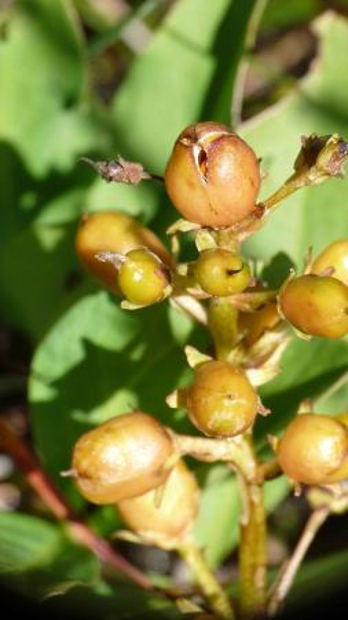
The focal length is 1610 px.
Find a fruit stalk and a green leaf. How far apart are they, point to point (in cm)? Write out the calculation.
Fruit stalk: pixel (252, 549), depth ≈ 15.2 cm
Green leaf: pixel (103, 371), depth ≈ 16.8 cm
Difference across the image ≈ 2.2 cm
Depth difference = 16.8 − 15.2 = 1.6 cm
Straight-line distance = √(difference across the image² + depth difference²) = √(2.2² + 1.6²) = 2.7 cm
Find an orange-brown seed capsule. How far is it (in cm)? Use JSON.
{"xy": [212, 175], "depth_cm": 12.6}
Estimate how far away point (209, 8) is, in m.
0.18
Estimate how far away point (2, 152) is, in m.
0.20
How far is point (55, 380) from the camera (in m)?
0.17
